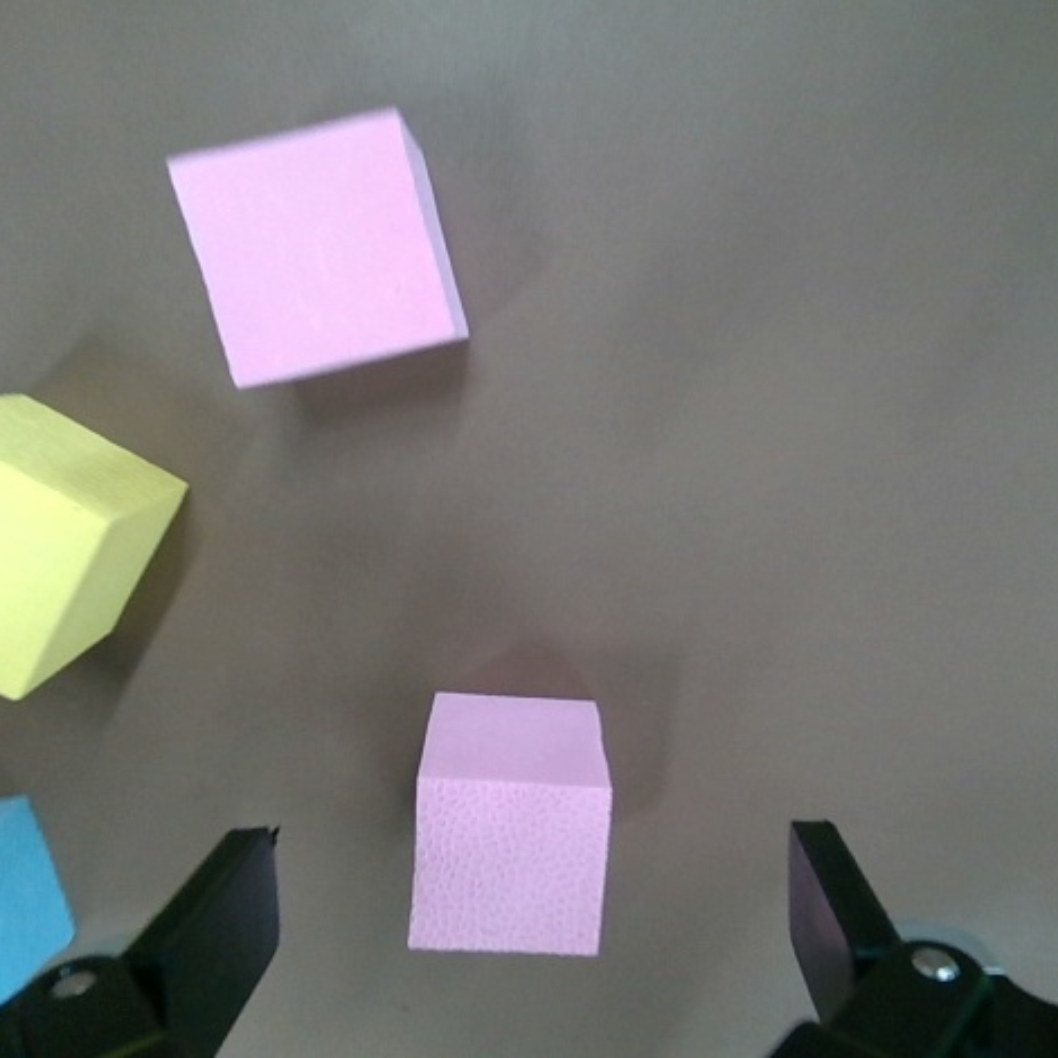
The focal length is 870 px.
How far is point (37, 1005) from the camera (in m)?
0.099
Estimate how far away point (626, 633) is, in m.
0.320
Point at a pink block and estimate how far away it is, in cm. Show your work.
Position in the image: (311, 223)
Edges: (289, 133), (347, 366)
Span in the image = √((347 - 289)² + (366 - 133)²) = 240 px
Real span ≈ 6.1 cm
Distance = focal length × real span / span in the image = 870 × 6.1 / 240 = 22.1 cm
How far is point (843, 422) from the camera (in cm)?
30.9
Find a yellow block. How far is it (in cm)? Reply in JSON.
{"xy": [16, 527], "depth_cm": 23.3}
